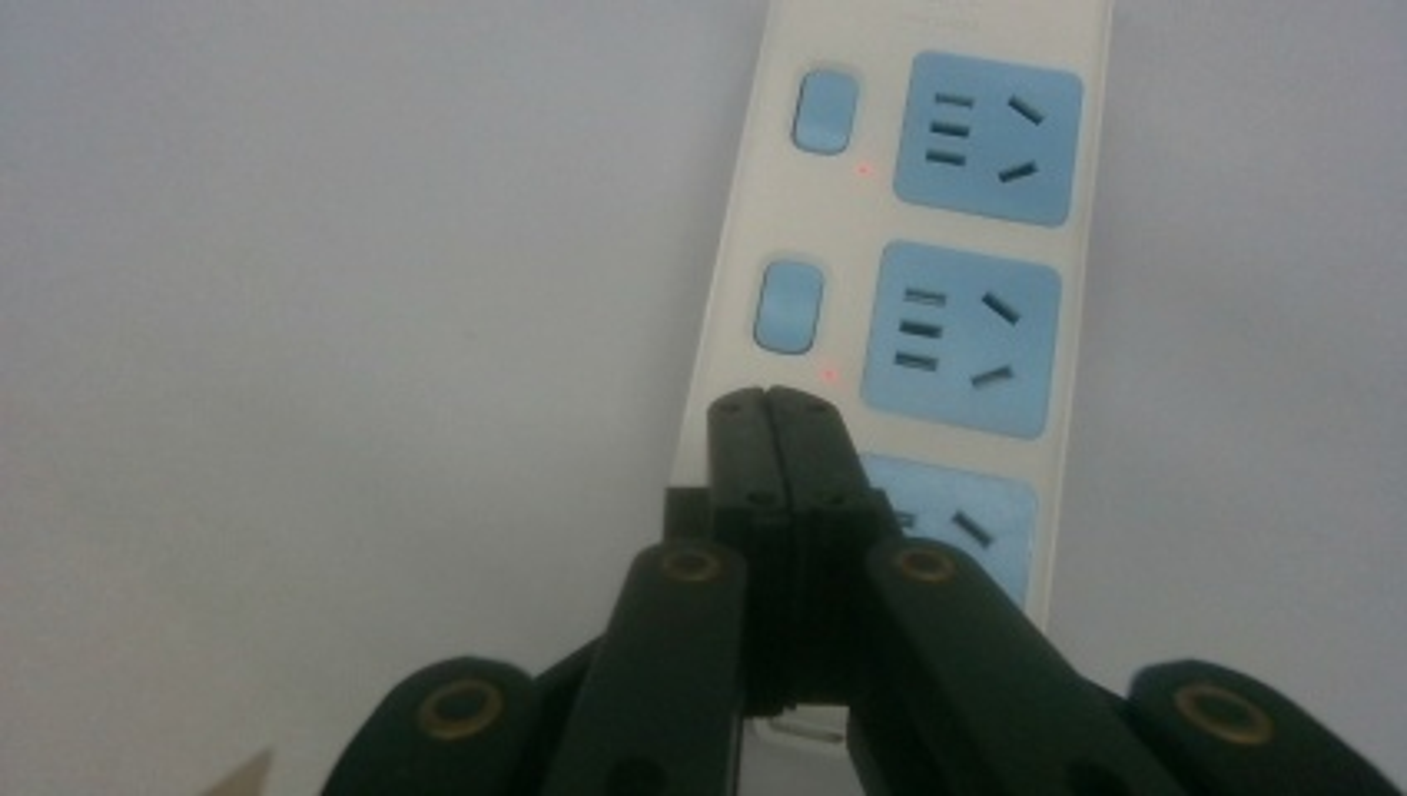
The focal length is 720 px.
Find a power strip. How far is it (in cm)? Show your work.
Position in the image: (977, 313)
Opposite edges: (715, 270), (1081, 312)
Size in the image = √((1081 - 715)² + (312 - 270)²) = 368 px
Real size ≈ 7.1 cm
Distance from the camera = focal length · real size / size in the image = 720 · 7.1 / 368 = 13.9 cm
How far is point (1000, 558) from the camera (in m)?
0.13
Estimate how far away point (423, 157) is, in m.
0.18
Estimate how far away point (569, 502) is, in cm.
16.4
